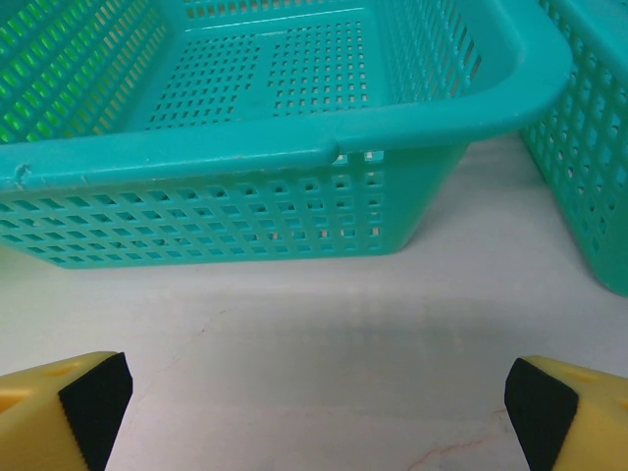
<question>How far off is the spot at (552, 265) from whoever took this picture?</question>
<answer>17.5 centimeters</answer>
<question>Depth-wise, the spot at (20, 361) or the spot at (76, 73): which comes first?</question>
<answer>the spot at (20, 361)</answer>
<question>the depth at the spot at (377, 149)?</question>
<answer>9.3 centimeters</answer>
<question>Which is the closer of the two, the spot at (145, 57) or the spot at (316, 208)?</question>
<answer>the spot at (316, 208)</answer>
<question>Could you estimate how far the spot at (171, 94) is from the camera?</question>
<answer>31.0 centimeters</answer>
